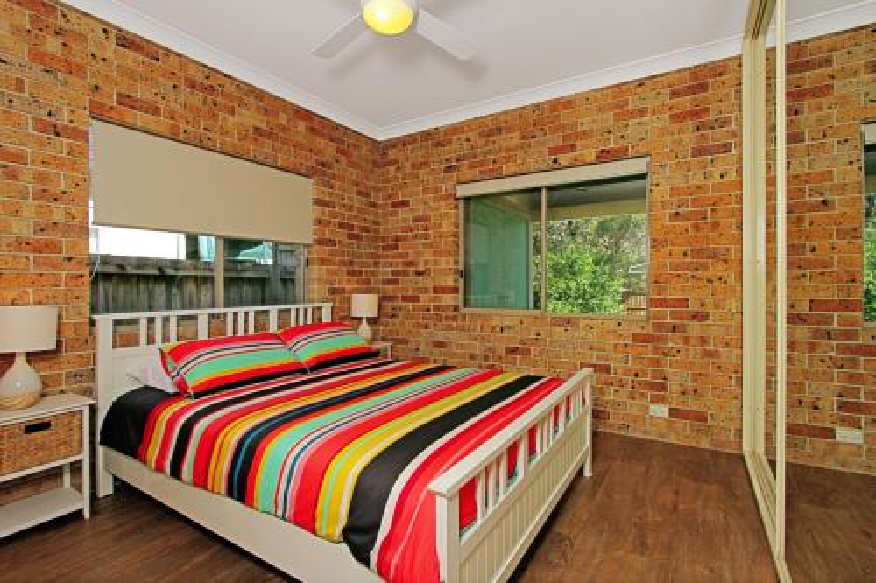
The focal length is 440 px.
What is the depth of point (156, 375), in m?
2.389
